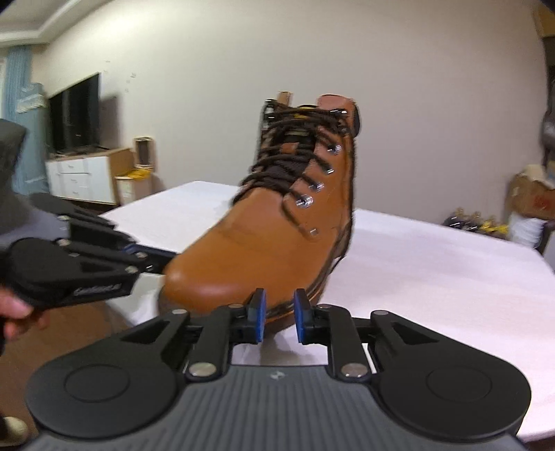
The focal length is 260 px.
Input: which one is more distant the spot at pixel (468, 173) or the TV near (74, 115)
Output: the TV near (74, 115)
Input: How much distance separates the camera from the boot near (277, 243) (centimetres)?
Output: ~19.1 centimetres
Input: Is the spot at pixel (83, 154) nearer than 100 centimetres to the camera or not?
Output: no
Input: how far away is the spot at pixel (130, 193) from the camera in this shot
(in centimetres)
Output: ~196.9 centimetres
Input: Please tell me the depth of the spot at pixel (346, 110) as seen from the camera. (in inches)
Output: ~8.2 inches
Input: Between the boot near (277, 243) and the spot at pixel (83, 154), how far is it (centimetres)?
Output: ~290.7 centimetres
